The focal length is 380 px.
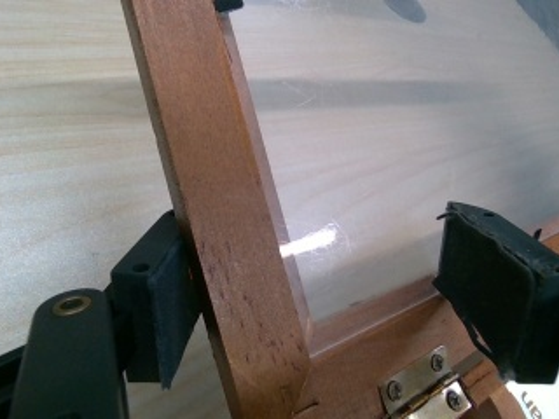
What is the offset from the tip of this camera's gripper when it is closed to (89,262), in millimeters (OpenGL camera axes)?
(-74, -9, -10)

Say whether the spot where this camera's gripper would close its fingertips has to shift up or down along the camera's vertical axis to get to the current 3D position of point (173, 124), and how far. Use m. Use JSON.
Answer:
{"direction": "up", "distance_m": 0.024}

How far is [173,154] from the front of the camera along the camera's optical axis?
73 mm

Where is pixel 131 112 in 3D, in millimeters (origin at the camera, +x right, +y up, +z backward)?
(-60, 39, -156)

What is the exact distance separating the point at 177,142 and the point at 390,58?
23.1 cm

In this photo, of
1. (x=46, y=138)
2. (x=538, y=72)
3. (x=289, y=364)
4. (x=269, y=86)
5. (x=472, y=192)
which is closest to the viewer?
(x=289, y=364)

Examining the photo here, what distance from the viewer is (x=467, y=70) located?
30.3cm

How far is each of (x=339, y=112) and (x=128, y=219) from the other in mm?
128

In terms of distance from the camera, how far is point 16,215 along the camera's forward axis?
0.397 ft

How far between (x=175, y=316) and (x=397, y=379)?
2.14 inches

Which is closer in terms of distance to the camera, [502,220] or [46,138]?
[502,220]

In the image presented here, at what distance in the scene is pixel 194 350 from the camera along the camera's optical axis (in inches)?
4.69

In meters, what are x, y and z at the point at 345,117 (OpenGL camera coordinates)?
(0.036, 0.051, -0.209)

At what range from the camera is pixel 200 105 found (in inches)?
3.05

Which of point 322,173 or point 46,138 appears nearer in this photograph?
point 46,138

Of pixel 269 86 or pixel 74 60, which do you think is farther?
pixel 269 86

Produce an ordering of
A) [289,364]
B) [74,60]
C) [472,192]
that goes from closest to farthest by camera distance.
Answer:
[289,364] → [74,60] → [472,192]

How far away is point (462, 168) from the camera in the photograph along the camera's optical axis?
0.23 m

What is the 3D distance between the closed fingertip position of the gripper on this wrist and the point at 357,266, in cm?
5.5

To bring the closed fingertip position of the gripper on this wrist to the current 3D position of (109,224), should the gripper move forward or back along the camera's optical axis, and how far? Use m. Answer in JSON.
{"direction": "forward", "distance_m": 0.018}

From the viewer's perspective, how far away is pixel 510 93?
1.041 ft

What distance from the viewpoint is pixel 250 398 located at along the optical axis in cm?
6.7

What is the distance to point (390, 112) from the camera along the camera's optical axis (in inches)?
9.03

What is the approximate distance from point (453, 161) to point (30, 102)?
21.9 cm

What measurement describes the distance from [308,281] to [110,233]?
72 millimetres

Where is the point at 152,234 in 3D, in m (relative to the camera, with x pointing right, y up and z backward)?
(-0.026, -0.005, -0.079)

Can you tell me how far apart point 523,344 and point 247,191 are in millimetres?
60
